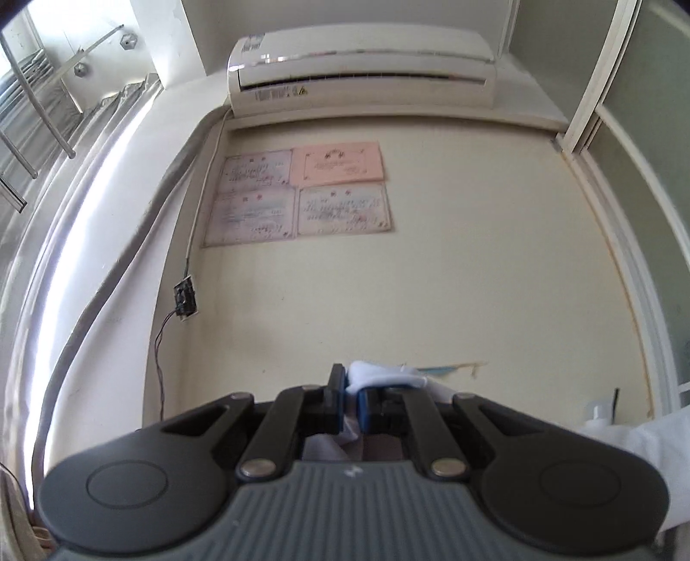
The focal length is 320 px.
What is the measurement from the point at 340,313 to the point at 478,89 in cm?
88.6

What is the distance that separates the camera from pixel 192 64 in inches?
35.76

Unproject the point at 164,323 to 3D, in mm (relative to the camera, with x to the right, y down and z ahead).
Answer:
(-433, 67, 644)

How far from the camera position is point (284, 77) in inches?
32.94

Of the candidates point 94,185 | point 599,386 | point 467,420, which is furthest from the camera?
point 94,185

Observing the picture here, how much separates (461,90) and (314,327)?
912 millimetres

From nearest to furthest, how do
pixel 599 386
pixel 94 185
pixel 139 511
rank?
pixel 139 511
pixel 599 386
pixel 94 185

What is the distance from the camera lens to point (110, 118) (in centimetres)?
94.1

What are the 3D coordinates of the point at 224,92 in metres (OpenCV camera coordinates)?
(-0.461, -0.728, 0.915)

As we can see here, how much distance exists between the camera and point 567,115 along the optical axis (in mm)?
911

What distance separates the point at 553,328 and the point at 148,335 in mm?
985

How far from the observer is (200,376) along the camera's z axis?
700 millimetres

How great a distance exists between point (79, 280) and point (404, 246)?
2.946 ft

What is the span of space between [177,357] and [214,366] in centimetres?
9.6

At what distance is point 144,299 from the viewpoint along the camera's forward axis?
633 mm

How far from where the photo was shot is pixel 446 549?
3.7 centimetres

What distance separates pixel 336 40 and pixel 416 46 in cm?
26.1

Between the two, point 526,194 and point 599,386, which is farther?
point 526,194

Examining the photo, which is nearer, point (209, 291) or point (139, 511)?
point (139, 511)

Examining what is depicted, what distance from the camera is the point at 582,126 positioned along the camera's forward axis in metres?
0.80

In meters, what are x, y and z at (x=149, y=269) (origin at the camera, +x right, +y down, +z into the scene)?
(-0.491, -0.060, 0.662)

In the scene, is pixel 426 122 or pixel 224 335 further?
pixel 426 122

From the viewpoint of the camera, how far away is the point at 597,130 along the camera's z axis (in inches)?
31.12
